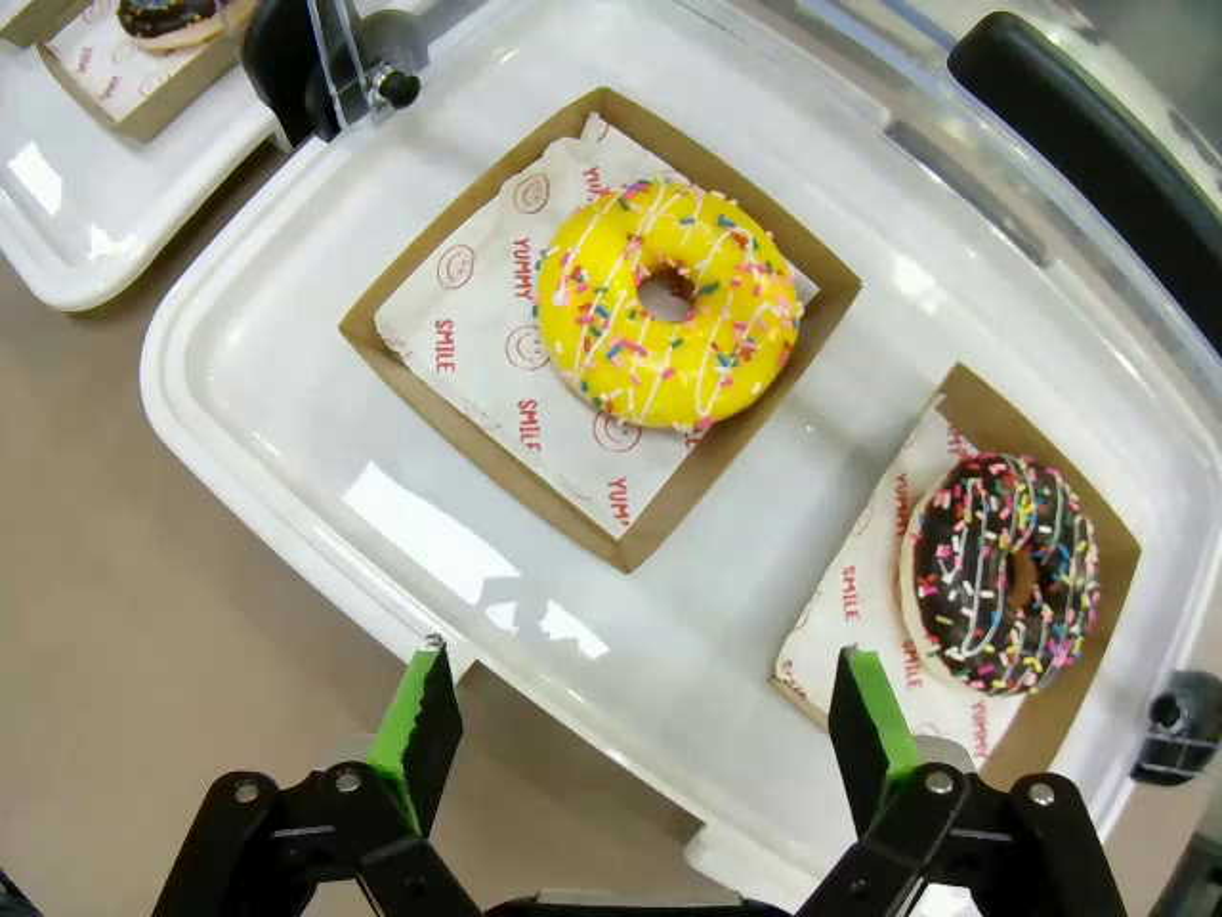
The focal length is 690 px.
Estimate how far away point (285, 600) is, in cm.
23.6
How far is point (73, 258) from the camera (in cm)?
23.0
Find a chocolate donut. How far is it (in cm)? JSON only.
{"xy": [999, 553], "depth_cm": 22.3}
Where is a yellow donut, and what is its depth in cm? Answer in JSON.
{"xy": [652, 371], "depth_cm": 22.6}
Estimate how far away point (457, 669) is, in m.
0.215
